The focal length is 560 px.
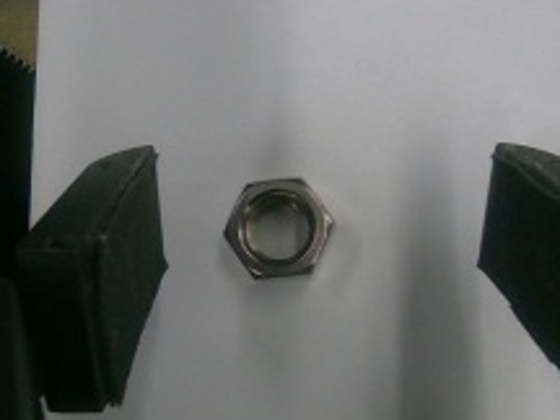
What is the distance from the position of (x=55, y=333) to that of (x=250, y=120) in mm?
72

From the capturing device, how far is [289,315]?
0.124 m

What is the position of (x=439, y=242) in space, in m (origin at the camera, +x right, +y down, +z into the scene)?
(0.035, 0.007, 0.123)

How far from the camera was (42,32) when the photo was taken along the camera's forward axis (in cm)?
14.0

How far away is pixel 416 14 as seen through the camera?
13.1 centimetres

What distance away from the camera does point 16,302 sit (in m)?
0.073

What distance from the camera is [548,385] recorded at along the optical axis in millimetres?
117

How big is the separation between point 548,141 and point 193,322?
89mm

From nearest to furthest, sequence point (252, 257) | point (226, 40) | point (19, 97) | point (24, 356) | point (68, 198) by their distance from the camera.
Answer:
point (24, 356) < point (68, 198) < point (252, 257) < point (226, 40) < point (19, 97)

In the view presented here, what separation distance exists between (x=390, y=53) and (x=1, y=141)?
0.102 meters

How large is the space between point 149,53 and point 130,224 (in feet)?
0.206

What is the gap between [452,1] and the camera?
13.1 cm

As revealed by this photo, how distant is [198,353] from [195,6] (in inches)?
3.26

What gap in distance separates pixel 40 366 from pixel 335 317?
0.066 metres

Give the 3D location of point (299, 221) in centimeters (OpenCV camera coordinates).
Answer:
(0.4, 0.3, 12.6)

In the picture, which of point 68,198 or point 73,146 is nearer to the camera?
point 68,198

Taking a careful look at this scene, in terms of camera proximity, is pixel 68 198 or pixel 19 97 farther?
pixel 19 97

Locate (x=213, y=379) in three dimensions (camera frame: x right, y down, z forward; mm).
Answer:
(-14, 37, 124)

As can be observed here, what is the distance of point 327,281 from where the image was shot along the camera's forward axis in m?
0.125

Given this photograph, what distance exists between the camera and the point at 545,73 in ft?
0.414

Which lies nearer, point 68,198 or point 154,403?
point 68,198

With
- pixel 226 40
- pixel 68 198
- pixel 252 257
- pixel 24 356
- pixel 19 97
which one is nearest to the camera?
pixel 24 356

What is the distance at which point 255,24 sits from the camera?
0.135m
